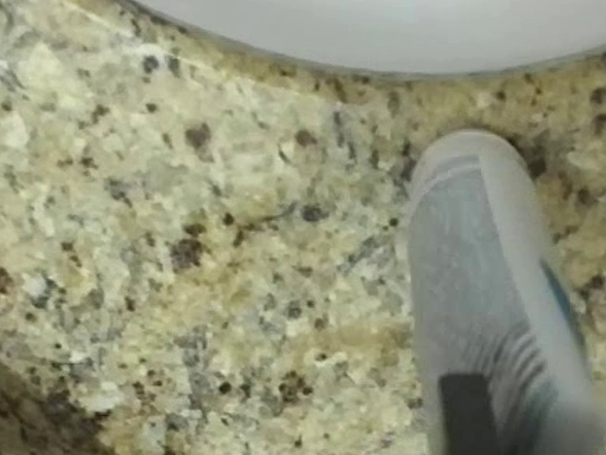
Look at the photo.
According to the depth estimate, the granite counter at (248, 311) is thirty-five centimetres from the camera.
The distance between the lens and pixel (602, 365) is thirty-four centimetres.
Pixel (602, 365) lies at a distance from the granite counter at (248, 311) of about twelve centimetres.
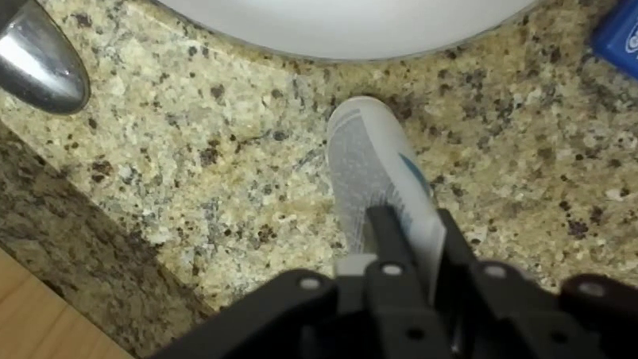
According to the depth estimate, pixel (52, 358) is twenty-seven centimetres from the camera.
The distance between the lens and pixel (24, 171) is thirty-three centimetres.
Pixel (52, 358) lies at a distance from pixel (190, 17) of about nineteen centimetres.
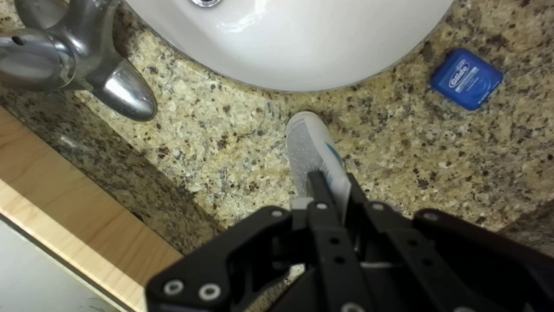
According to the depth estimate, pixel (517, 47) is twenty-nine centimetres from the camera.
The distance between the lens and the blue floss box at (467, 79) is twenty-eight centimetres.
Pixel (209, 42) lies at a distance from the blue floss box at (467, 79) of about twenty-four centimetres.
